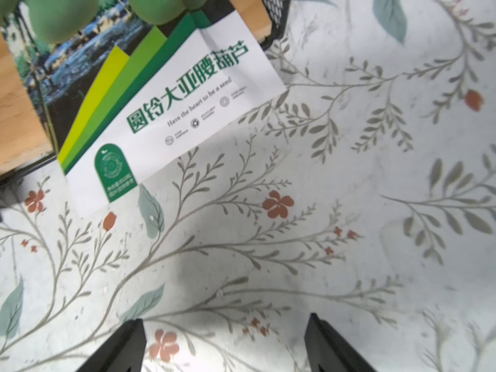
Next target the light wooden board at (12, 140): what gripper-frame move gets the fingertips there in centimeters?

left: 11.8 centimetres, then up: 6.0 centimetres, then forward: 6.2 centimetres

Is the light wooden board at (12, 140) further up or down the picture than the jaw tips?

up

